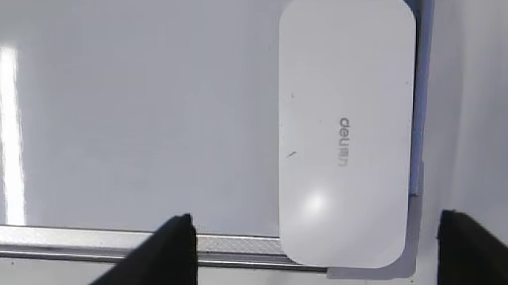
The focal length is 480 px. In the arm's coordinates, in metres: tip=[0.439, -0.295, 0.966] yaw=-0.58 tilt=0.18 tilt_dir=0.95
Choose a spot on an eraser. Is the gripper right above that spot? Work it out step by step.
Eraser: pixel (345, 131)
Where the gripper would land: (308, 142)
Gap right in the image ≈ 0.017 m
Gap up in the image ≈ 0.005 m
Image right, in the arm's axes = (cos(yaw), sin(yaw)) = (cos(-0.58), sin(-0.58)) = (0.836, -0.548)
Image up, in the arm's axes = (-sin(yaw), cos(yaw)) = (0.548, 0.836)
Move = gap right · image right + gap up · image up = 0.017 · (0.836, -0.548) + 0.005 · (0.548, 0.836) = (0.017, -0.005) m
New position = tip + move = (0.439, -0.295) + (0.017, -0.005) = (0.456, -0.300) m
Length of the move = √(0.017² + (-0.005)²) = 0.018 m
Lined up (within 0.02 m)? 0.018 < 0.02, so yes
